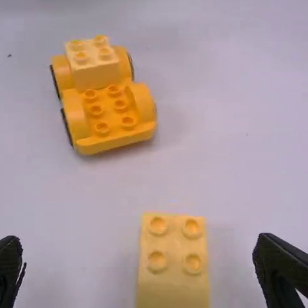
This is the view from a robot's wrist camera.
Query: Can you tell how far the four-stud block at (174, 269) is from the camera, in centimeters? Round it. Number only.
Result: 11
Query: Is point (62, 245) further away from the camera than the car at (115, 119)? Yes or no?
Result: No
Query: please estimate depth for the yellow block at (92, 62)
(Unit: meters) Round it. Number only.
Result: 0.17
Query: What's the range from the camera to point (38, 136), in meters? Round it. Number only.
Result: 0.18
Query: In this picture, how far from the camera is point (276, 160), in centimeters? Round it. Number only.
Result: 18
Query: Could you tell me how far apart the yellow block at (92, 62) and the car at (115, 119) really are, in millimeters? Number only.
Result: 43
